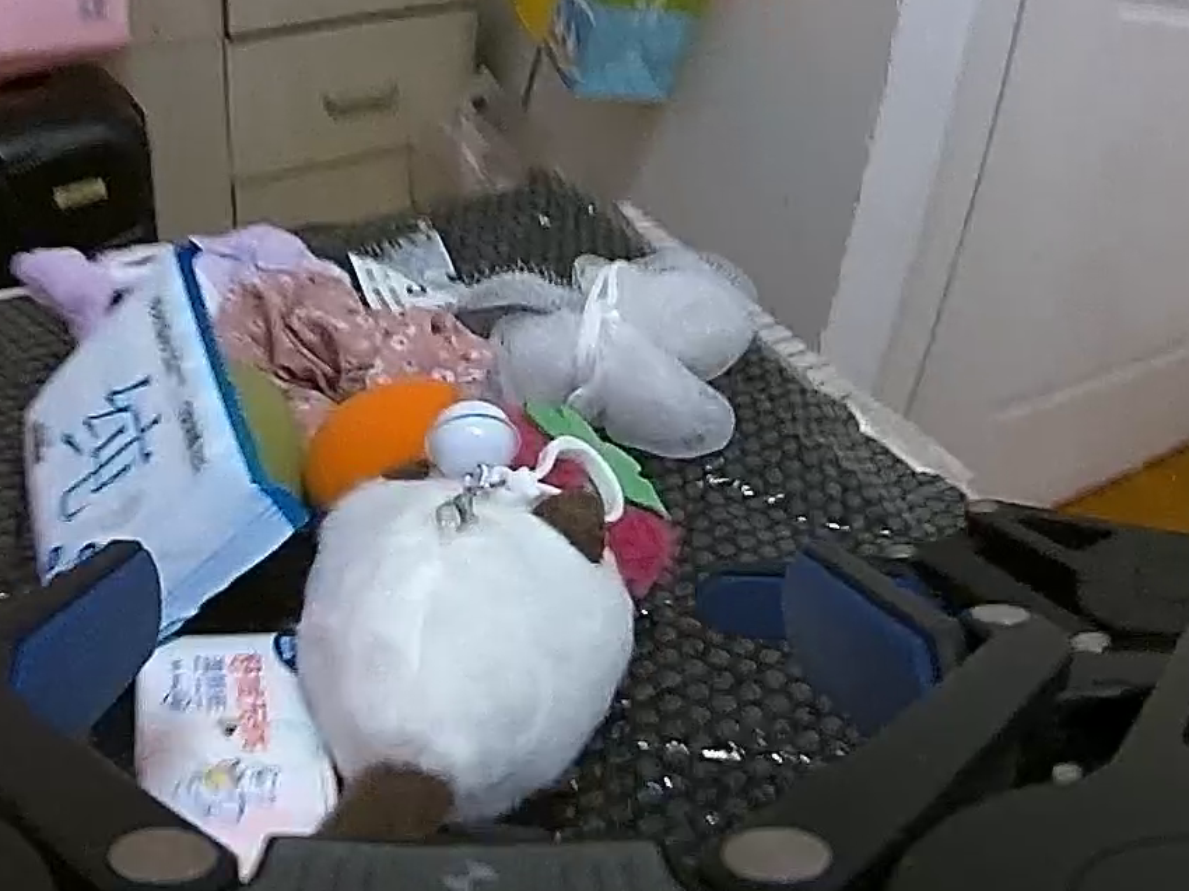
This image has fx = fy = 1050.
> width check, the white plush @ column 467, row 655 vs 100 mm: is it wider
Write 1 for yes and 0 for no.
0
> Tell me the distance from the camera to the white plush @ column 467, row 655.
Approximately 193 mm
